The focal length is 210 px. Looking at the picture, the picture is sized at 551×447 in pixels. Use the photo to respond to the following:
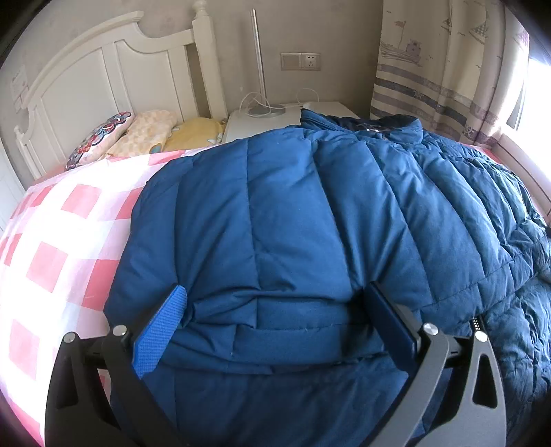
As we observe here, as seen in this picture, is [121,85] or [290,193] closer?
[290,193]

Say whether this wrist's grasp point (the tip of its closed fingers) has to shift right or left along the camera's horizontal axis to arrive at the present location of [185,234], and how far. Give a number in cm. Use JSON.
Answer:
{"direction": "left", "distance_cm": 5.3}

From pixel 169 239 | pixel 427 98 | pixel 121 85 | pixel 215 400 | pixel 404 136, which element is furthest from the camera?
pixel 121 85

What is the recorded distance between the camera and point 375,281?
0.323 feet

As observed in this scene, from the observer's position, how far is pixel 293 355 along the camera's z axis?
0.09 m

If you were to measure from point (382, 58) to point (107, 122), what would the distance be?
1.06 meters

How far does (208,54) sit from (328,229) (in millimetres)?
876

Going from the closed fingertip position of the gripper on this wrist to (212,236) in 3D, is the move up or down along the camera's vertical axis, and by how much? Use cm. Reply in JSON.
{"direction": "up", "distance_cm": 2.9}

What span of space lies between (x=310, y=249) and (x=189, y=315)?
0.237 feet

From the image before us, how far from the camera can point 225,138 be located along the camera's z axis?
656 mm

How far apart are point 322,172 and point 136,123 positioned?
829 millimetres

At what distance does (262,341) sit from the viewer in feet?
0.29

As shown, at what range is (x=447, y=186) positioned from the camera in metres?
0.13

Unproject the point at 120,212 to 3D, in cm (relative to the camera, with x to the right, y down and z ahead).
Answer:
(-18.2, -1.5, 20.4)

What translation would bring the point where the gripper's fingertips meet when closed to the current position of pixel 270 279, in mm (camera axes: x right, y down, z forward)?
(-2, -9, -31)

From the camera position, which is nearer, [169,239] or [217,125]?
[169,239]

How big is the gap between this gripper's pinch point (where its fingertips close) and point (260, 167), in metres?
0.07

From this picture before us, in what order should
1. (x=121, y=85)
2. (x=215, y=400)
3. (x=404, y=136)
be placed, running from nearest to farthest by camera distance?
(x=215, y=400)
(x=404, y=136)
(x=121, y=85)

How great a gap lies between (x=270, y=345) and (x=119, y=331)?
6.8 cm

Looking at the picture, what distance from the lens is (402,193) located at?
12.8 centimetres

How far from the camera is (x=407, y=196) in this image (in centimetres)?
12.6

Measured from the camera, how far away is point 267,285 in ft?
0.32

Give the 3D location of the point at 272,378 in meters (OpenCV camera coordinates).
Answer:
(-0.001, 0.079, 0.089)

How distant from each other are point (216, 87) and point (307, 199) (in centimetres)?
84.8

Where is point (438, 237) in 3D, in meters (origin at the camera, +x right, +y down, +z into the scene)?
(0.105, 0.008, 0.105)

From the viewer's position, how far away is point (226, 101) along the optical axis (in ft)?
2.61

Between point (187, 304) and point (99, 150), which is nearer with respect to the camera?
point (187, 304)
